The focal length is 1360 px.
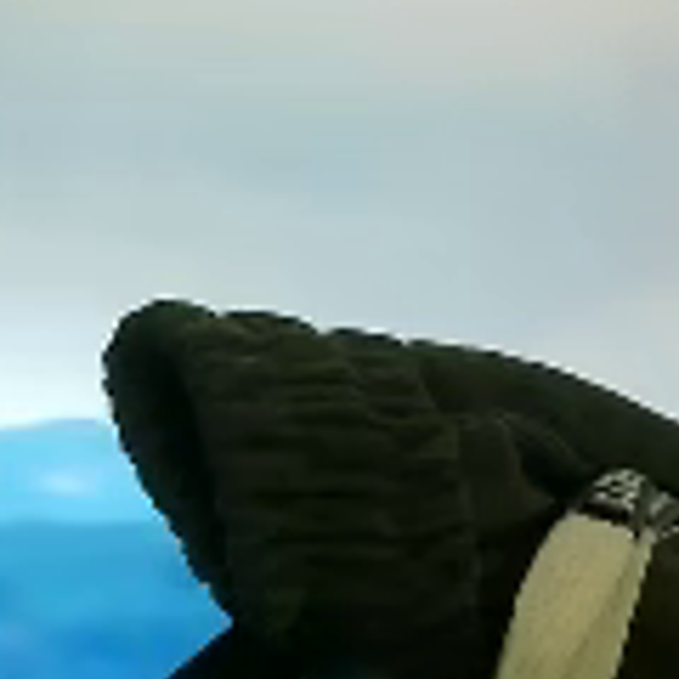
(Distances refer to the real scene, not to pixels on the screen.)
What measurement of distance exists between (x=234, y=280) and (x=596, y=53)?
0.636 ft

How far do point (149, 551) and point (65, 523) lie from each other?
2.7 centimetres

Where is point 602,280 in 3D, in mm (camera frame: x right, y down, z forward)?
(92, -21, 487)

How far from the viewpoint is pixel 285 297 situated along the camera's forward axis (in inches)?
18.27

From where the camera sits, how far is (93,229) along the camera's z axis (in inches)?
18.63

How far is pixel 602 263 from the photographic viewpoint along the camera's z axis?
0.492 metres

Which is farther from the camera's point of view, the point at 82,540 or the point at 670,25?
the point at 670,25

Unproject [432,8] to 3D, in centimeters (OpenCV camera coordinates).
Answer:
(3.8, -13.5, 57.0)

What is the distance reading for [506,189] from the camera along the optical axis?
510mm

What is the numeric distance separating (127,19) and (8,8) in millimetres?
47

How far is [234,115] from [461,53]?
99mm

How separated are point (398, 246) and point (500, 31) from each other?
0.130 m

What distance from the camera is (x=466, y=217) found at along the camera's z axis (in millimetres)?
499

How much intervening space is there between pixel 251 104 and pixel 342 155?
1.65 inches

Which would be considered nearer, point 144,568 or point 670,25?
point 144,568

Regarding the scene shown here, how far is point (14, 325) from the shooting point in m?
0.442

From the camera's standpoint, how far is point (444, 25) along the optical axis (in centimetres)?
56.4

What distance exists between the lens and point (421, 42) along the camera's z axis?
21.90 inches

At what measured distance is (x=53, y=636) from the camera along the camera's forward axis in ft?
1.227

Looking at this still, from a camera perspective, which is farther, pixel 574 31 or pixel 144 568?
pixel 574 31

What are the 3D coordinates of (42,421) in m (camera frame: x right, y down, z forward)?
(-0.093, 0.025, 0.420)
